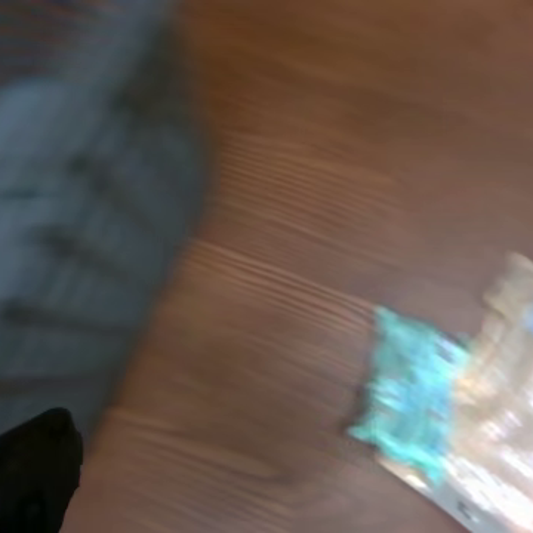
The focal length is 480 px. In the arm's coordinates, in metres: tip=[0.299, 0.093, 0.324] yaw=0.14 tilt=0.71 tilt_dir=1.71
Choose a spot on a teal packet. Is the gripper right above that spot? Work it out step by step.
Teal packet: at (419, 357)
Spot straight below the gripper: (315, 403)
Offset right in the image ≈ 0.087 m
Offset up in the image ≈ 0.038 m
Image right, in the arm's axes = (cos(yaw), sin(yaw)) = (cos(0.14), sin(0.14)) = (0.990, 0.140)
Image up, in the arm's axes = (-sin(yaw), cos(yaw)) = (-0.140, 0.990)
Move = offset right × image right + offset up × image up = 0.087 × (0.990, 0.140) + 0.038 × (-0.140, 0.990) = (0.081, 0.050) m
New position = tip + move = (0.299, 0.093) + (0.081, 0.050) = (0.380, 0.143) m
Distance to move = √(0.081² + 0.050²) = 0.095 m
Lined up (within 0.02 m)? 0.095 ≥ 0.02, so no
